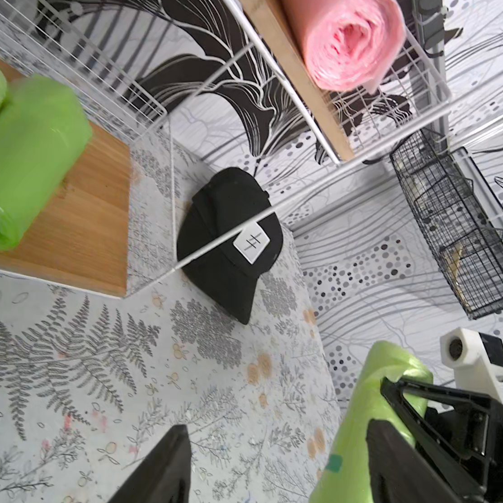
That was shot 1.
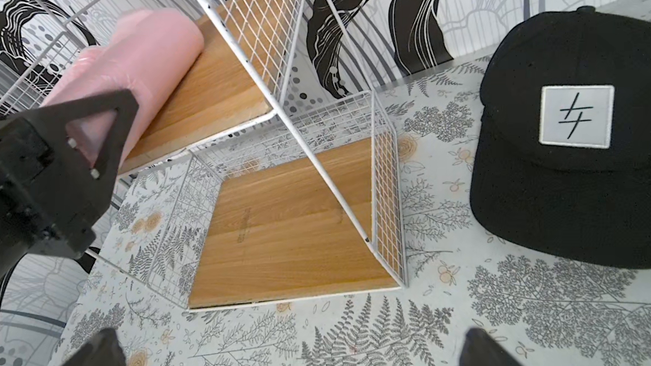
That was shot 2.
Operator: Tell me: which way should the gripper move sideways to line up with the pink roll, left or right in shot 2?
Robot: Left.
